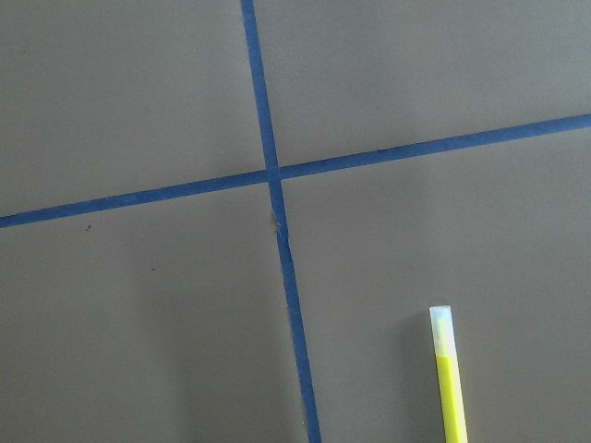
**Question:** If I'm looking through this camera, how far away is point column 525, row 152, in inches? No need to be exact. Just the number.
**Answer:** 13

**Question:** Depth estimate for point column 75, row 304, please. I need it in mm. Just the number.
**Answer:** 355

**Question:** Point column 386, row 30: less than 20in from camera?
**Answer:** yep

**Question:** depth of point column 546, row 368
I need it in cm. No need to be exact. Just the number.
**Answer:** 33

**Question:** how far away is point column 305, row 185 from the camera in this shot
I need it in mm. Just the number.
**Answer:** 342

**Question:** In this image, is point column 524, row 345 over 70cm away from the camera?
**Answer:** nope

